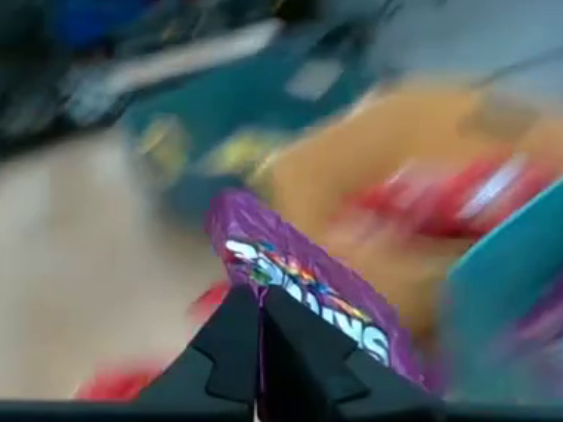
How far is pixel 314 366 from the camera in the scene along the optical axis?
0.069 m

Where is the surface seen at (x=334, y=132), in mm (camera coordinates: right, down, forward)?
(39, -60, 378)

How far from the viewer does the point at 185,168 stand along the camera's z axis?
0.377 metres

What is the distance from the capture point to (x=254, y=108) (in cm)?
51.2

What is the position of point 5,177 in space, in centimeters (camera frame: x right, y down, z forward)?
(-27.5, -3.3, 44.7)

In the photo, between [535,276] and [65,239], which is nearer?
[535,276]

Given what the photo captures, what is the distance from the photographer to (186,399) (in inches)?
2.25

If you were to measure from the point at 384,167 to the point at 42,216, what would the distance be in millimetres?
298

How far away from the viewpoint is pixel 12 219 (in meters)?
0.394

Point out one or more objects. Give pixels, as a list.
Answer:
- purple candy packet (319, 292)

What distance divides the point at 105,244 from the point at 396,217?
216 mm

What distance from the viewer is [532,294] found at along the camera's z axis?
299mm

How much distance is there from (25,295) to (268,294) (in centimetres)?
28.9

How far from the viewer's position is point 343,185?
1.315ft

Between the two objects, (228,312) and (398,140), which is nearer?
(228,312)

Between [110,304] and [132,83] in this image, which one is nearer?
[110,304]

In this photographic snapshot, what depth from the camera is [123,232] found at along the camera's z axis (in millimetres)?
376

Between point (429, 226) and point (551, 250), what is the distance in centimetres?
7.0
